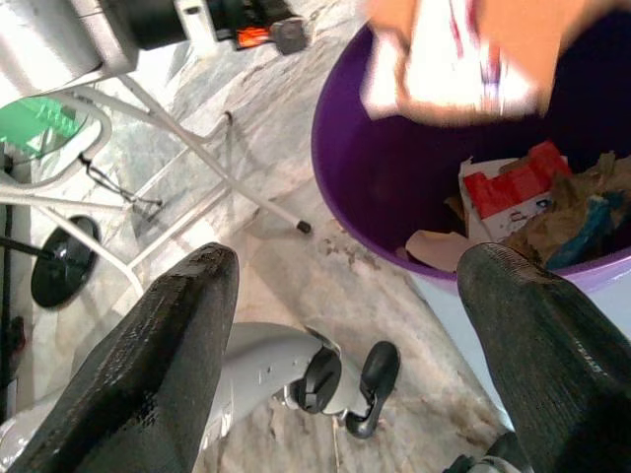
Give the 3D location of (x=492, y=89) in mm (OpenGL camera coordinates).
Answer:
(115, 93, -260)

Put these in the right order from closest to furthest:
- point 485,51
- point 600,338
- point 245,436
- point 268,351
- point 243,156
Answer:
point 600,338
point 485,51
point 268,351
point 245,436
point 243,156

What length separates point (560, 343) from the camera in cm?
6.4

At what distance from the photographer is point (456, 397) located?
71.7 centimetres

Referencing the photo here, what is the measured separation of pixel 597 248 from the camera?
376mm

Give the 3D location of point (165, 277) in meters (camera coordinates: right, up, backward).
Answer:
(-0.029, -0.009, -0.076)

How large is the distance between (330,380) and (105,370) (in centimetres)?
42.7

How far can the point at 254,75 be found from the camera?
1371 millimetres

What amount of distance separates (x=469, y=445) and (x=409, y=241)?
1.484 feet

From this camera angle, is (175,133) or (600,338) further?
(175,133)

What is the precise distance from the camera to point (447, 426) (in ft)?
2.328

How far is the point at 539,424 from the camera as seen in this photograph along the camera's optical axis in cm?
6.9

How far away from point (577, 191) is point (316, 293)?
621mm

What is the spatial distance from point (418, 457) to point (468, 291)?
0.745 m

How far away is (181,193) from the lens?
4.333 feet

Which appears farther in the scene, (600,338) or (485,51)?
(485,51)

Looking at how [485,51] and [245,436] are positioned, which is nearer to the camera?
[485,51]

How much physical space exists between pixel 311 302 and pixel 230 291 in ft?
2.833

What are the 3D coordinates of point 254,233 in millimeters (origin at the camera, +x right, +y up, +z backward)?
(-168, -3, -1112)

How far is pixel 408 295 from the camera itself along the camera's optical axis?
0.833 meters

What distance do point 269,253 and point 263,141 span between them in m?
0.377

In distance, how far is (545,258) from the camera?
0.407m

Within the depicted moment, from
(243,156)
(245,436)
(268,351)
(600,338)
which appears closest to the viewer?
(600,338)
